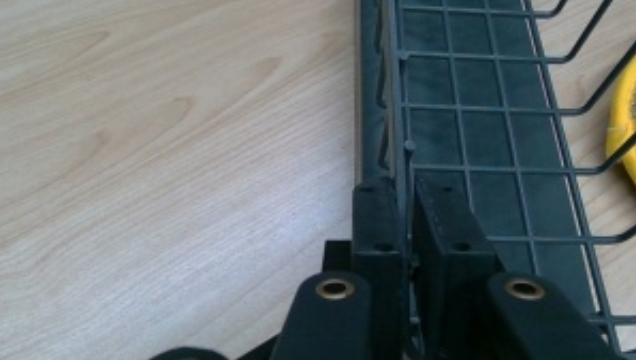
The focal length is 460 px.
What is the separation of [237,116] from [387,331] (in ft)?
0.559

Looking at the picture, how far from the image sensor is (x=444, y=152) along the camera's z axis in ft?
0.672

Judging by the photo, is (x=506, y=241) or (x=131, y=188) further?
(x=131, y=188)

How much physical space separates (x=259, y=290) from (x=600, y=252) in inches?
5.97

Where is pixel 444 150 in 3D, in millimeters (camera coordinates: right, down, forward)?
(57, -13, 205)

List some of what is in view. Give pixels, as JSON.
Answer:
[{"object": "dark wire basket", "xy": [500, 148]}]

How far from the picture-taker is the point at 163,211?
0.676 feet

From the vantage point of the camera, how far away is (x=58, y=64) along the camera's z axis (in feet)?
0.806

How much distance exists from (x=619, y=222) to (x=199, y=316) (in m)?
0.190

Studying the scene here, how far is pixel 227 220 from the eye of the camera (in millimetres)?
204

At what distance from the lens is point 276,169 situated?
216mm

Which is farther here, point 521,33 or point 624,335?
point 521,33

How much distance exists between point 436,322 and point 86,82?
0.223m

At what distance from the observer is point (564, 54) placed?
25.3 cm

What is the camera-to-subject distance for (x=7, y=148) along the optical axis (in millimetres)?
222

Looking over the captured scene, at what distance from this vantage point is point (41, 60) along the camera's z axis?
247 millimetres

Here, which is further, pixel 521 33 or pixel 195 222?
pixel 521 33

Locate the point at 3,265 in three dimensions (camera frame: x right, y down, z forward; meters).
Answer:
(-0.125, 0.034, 0.195)
